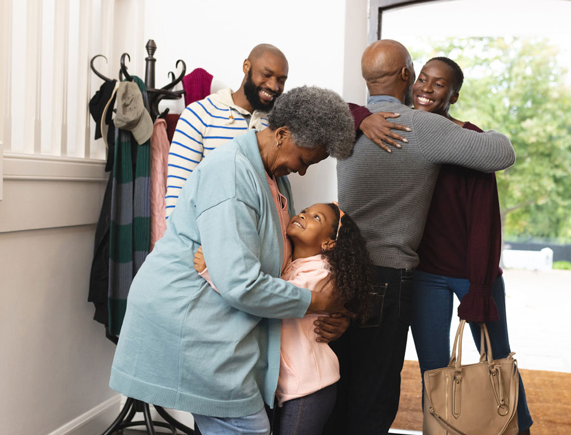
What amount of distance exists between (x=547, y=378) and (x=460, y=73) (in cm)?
284

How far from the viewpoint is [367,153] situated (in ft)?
5.96

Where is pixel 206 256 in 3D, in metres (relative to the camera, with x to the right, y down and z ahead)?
(-0.18, 0.09, 1.26)

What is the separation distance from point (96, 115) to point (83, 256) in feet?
2.07

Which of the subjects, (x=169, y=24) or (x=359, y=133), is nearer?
(x=359, y=133)

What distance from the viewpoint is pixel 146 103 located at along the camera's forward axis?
2.45m

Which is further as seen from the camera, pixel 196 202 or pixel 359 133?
pixel 359 133

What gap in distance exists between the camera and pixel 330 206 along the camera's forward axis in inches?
61.9

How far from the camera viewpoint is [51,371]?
7.72ft

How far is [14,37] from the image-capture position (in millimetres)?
2338

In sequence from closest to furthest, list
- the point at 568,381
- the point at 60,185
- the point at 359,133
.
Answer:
the point at 359,133 → the point at 60,185 → the point at 568,381

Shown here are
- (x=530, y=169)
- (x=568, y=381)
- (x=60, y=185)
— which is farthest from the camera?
(x=530, y=169)

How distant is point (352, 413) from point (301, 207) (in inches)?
44.3

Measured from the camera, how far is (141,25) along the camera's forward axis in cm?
280

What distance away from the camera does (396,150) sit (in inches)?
69.2

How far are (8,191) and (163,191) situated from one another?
0.68m

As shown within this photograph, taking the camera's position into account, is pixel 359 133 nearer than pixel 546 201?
Yes

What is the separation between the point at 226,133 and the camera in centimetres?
222

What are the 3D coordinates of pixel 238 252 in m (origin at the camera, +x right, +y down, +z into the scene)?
(-0.10, 0.08, 1.23)

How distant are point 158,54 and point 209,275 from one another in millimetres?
1821

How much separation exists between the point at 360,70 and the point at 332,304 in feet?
5.56

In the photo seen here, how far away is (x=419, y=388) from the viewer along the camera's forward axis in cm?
364

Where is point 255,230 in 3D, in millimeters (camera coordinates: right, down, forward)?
(-68, 29, 1289)
